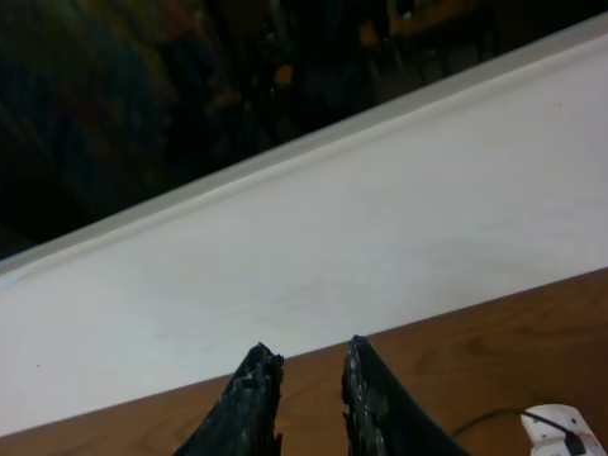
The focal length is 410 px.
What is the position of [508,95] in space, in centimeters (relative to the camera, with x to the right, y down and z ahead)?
(26.3, -17.0, 52.9)

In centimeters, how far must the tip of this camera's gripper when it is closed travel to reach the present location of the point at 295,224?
52.6

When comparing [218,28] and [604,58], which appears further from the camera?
[218,28]

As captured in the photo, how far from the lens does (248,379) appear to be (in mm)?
75

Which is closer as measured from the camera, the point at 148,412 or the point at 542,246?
the point at 542,246

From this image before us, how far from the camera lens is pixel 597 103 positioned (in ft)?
1.760

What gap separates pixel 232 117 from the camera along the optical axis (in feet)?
2.147

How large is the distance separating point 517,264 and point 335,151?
36.3 centimetres

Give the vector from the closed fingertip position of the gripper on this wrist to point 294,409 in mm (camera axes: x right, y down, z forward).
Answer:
(-14, 269, 590)

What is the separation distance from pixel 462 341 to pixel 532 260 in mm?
173

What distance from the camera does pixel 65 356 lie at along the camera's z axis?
2.521ft

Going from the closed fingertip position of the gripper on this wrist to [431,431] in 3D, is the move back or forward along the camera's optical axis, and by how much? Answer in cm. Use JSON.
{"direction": "back", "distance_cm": 3.6}

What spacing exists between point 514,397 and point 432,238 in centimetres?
24.7

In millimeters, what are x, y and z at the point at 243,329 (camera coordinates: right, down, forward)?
(-108, 182, 733)

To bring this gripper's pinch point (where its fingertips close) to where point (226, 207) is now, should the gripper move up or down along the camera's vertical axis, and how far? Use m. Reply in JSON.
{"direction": "up", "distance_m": 0.065}

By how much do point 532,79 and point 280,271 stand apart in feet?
1.446

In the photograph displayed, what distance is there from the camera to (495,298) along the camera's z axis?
712 millimetres

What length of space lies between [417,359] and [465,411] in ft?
0.369

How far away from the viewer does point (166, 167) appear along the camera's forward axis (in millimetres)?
691

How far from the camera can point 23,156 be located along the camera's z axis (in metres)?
0.667

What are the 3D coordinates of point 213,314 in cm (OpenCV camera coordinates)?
(-15.8, 15.1, 71.1)

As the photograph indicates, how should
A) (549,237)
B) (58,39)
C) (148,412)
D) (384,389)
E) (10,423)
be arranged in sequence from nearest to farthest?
(384,389)
(58,39)
(549,237)
(148,412)
(10,423)

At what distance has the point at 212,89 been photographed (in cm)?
63.3

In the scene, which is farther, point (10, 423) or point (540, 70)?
point (10, 423)

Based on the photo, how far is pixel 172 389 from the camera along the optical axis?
2.702 ft

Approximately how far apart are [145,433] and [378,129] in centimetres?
68.9

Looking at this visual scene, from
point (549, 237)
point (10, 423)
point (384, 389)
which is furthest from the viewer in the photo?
point (10, 423)
